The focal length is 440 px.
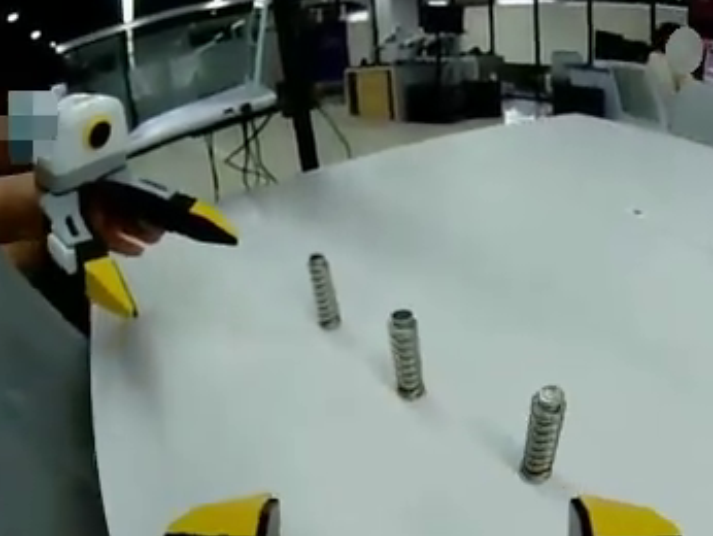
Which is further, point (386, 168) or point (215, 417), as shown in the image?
point (386, 168)

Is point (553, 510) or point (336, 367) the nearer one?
point (553, 510)

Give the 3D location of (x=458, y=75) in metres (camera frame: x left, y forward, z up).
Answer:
(-1.181, 4.934, 2.400)

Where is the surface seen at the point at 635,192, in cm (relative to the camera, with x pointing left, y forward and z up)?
(-38.1, 51.5, 11.6)

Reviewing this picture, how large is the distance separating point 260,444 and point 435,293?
0.19 m

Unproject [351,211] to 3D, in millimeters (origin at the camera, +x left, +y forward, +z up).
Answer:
(7, 556, 72)

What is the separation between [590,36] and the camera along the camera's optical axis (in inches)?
161.31

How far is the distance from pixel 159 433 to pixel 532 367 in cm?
24.9

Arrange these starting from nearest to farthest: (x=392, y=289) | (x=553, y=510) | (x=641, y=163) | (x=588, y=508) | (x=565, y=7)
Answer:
1. (x=588, y=508)
2. (x=553, y=510)
3. (x=392, y=289)
4. (x=641, y=163)
5. (x=565, y=7)

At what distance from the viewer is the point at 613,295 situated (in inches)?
12.26

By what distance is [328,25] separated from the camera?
556.4cm

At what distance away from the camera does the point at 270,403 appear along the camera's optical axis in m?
0.27

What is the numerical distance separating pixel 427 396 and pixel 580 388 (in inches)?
3.72

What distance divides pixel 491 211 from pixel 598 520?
0.45 metres

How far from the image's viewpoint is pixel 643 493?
159 millimetres

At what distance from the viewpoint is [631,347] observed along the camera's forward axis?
10.03 inches

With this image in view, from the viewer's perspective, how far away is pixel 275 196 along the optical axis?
0.67 metres

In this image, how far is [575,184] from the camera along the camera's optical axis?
55.6 cm

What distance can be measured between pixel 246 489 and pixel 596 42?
5289 millimetres

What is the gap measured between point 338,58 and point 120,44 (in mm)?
3138

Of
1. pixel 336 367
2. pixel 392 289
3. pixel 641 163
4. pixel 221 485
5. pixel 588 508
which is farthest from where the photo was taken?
pixel 641 163

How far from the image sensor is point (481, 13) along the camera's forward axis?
5.09m
